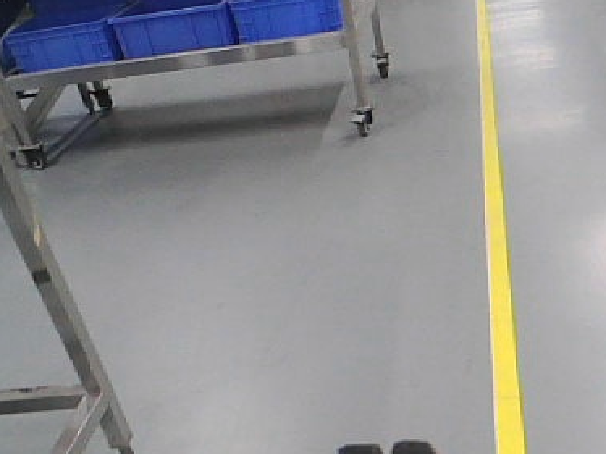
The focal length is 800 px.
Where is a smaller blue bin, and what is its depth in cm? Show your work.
Position in the image: (52, 41)
Edge pixels: (6, 47), (113, 33)
Apparent size = sqrt((113 - 6)^2 + (47 - 33)^2) = 108 px
True size: about 45.1 cm
Distance from the camera = focal length * true size / apparent size = 800 * 45.1 / 108 = 334.1 cm
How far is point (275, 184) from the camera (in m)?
2.843
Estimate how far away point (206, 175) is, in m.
3.042
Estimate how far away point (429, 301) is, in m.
2.046
